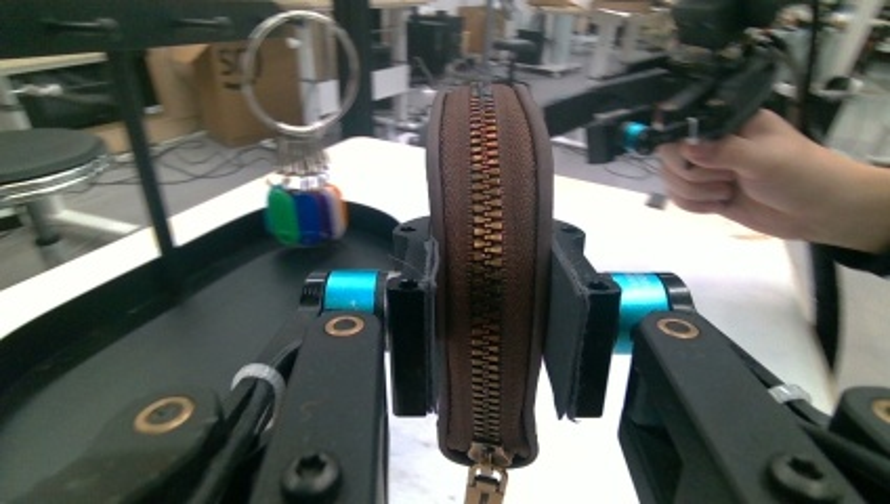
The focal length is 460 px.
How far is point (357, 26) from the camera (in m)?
1.277
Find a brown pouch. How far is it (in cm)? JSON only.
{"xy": [490, 154], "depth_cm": 9.1}
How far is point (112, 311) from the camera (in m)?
0.297
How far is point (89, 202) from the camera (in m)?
1.847
